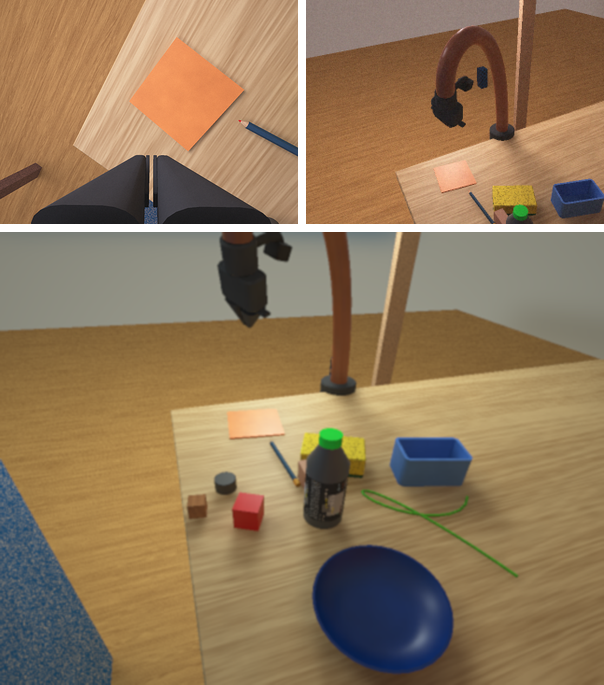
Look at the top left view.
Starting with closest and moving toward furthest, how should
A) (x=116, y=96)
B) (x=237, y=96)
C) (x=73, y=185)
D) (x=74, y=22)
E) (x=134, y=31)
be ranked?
(x=237, y=96), (x=134, y=31), (x=116, y=96), (x=74, y=22), (x=73, y=185)

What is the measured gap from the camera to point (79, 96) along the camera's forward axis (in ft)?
4.452

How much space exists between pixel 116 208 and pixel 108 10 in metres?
1.324

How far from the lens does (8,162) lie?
1.589m

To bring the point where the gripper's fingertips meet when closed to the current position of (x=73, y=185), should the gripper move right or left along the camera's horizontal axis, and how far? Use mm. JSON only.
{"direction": "left", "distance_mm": 499}

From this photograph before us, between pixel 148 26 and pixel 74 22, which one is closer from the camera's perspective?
pixel 148 26

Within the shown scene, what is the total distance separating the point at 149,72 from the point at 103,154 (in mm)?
144

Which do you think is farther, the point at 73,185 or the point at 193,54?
the point at 73,185

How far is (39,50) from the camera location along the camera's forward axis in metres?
1.381

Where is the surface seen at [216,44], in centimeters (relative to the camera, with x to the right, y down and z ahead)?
(8.4, -8.4, 27.7)

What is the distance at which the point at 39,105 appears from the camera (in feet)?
4.742

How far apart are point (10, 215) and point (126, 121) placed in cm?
183.3

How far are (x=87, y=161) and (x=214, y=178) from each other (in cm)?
122.9

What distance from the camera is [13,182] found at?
1.292 m

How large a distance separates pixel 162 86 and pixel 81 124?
117.6 centimetres

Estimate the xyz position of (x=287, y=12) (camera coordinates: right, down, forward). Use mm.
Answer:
(157, -112, 252)

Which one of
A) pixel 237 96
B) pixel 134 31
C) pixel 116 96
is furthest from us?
pixel 116 96

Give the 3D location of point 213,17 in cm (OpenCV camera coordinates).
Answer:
(7.9, -11.5, 27.3)

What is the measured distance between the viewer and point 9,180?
1.288 meters

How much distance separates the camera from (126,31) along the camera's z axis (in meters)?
1.219

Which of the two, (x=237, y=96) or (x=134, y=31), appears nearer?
(x=237, y=96)

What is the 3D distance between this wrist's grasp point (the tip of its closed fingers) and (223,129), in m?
0.208

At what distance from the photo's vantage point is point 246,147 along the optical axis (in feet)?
0.940

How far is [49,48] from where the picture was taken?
1361 mm

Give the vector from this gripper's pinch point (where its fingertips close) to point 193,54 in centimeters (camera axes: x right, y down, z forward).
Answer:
(5.6, -9.7, 17.6)

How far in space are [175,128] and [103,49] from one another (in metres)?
1.080
